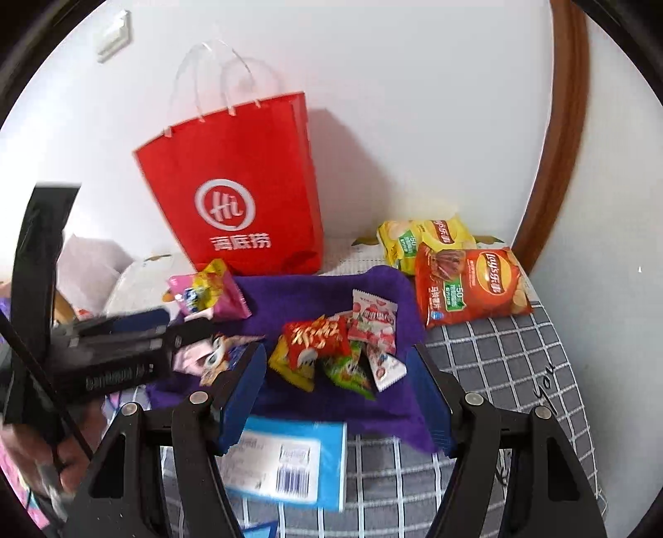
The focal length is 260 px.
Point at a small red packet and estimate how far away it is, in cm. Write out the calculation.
Pixel: (323, 337)
Endpoints: (288, 346), (346, 333)
Apparent size = √((346 − 288)² + (346 − 333)²) = 59 px
Real size ≈ 6.5 cm
Distance from the camera = focal length × real size ÷ apparent size = 260 × 6.5 ÷ 59 = 28.6 cm
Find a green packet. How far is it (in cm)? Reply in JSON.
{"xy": [344, 371], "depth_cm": 25.0}
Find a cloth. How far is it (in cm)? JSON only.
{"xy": [293, 297], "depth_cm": 37.3}
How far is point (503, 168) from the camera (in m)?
0.384
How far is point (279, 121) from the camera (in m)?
0.228
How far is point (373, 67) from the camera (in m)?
0.270
